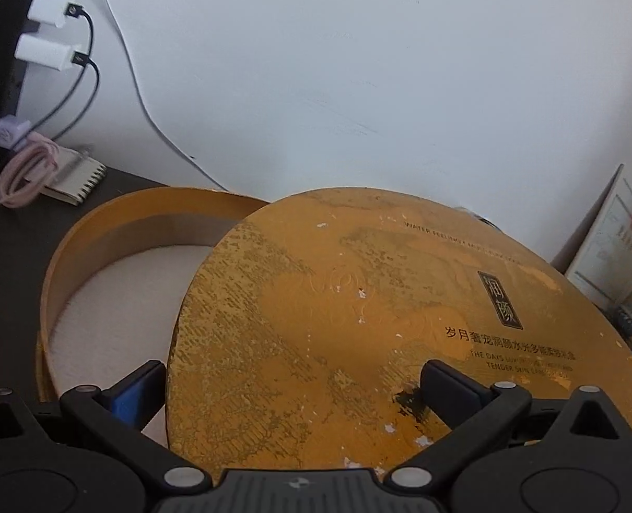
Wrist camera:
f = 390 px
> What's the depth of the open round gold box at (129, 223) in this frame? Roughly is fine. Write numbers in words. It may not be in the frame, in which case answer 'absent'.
Twenty-eight centimetres
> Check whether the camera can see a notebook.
Yes
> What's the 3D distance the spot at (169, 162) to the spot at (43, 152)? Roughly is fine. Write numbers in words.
Eighteen centimetres
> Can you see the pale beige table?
No
